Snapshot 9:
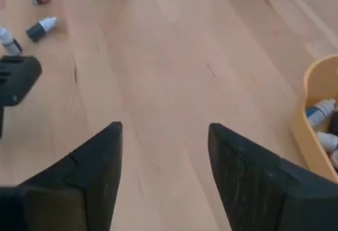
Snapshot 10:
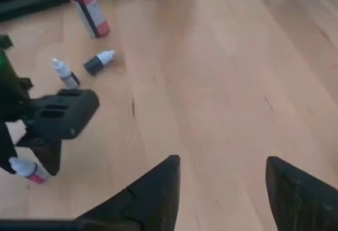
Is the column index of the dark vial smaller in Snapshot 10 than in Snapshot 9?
No.
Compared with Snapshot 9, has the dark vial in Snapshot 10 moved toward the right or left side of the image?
Right.
